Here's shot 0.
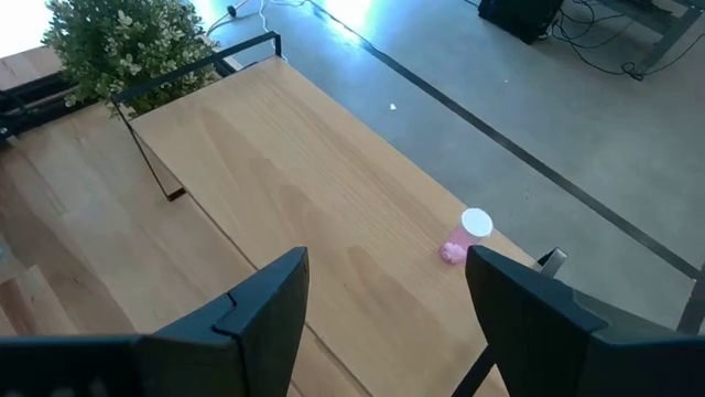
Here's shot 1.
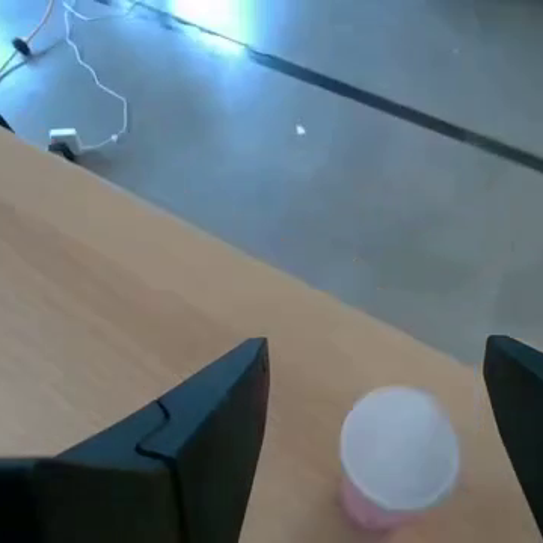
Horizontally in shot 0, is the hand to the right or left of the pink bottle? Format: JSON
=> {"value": "left"}
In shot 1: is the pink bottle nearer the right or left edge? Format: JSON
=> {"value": "right"}
